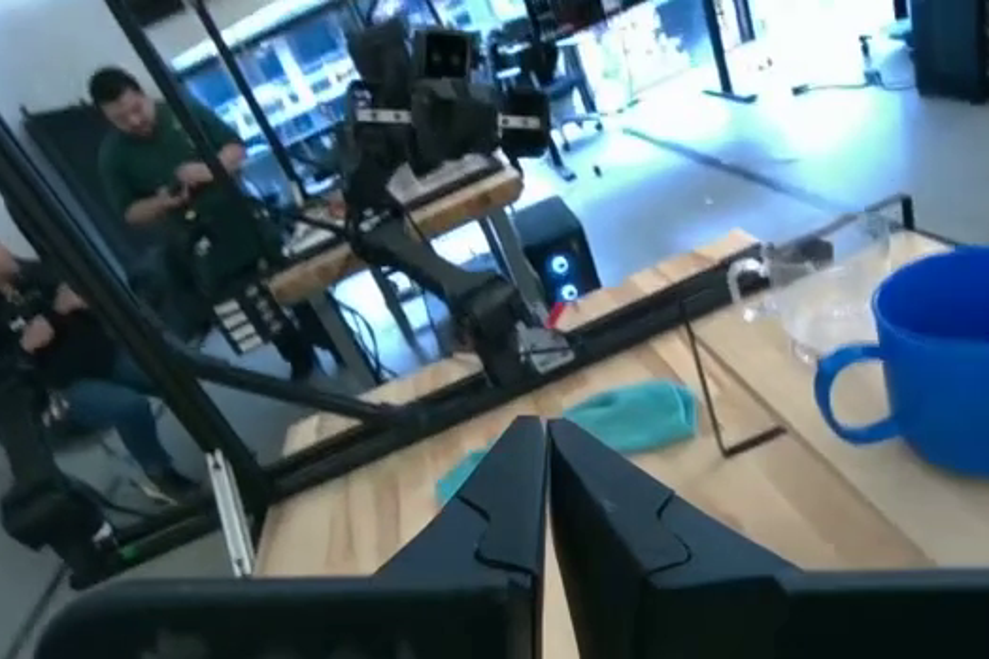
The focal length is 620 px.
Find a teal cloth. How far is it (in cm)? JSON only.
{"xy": [638, 416], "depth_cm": 63.3}
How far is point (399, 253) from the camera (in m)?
0.807
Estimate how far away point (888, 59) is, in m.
3.783
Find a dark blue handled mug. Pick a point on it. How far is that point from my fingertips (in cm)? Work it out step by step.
Where the fingertips would meet: at (558, 443), depth ≈ 10.9 cm
Dark blue handled mug: at (986, 312), depth ≈ 30.4 cm
Forward = object depth − fingertip depth = 30.4 − 10.9 = 19.5 cm
Right of the fingertips ≈ 23.3 cm
Down from the fingertips ≈ -3.1 cm
Total distance = √(forward² + right² + down²) = √(19.5² + 23.3² + (-3.1)²) = 30.5 cm
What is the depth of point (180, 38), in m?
3.883
